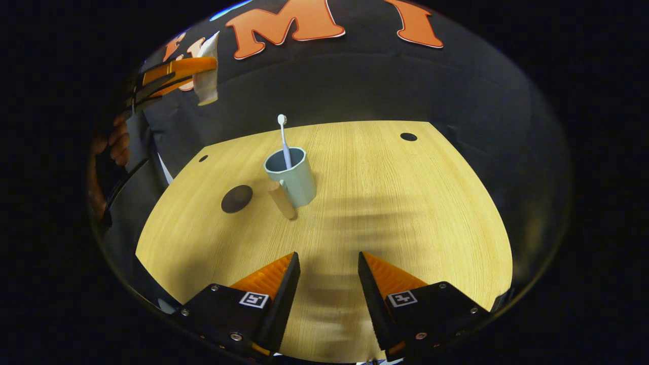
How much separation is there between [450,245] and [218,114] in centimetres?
87.8

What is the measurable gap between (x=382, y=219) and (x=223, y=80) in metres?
0.738

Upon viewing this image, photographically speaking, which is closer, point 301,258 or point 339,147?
point 301,258

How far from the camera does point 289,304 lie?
0.086 m

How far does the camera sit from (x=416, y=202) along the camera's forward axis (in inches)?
10.25

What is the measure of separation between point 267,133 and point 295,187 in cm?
45.5

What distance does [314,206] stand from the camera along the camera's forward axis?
29.2 centimetres

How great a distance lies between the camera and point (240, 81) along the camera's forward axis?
421 mm

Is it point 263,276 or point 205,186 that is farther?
point 205,186

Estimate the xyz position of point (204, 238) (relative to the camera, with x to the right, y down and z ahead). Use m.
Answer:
(-0.263, 0.127, 0.263)

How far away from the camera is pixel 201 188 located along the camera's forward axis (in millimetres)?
399

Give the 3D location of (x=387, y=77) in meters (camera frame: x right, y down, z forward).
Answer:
(0.201, -0.404, 0.387)

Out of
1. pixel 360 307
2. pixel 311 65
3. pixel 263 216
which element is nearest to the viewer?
pixel 360 307

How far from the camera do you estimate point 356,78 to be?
41.3 cm

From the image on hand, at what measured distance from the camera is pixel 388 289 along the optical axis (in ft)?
0.261

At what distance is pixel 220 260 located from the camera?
223mm

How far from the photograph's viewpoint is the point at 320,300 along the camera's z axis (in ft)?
0.546

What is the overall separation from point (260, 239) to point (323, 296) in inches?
5.93

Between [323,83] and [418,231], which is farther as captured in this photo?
[323,83]

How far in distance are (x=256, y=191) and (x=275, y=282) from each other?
0.286 meters

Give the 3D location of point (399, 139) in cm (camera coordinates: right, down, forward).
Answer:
(21.3, -15.3, 41.8)

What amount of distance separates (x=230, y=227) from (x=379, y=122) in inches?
22.50

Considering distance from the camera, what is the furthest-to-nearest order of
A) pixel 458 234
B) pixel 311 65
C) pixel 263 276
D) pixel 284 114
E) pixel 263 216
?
1. pixel 284 114
2. pixel 311 65
3. pixel 263 216
4. pixel 458 234
5. pixel 263 276
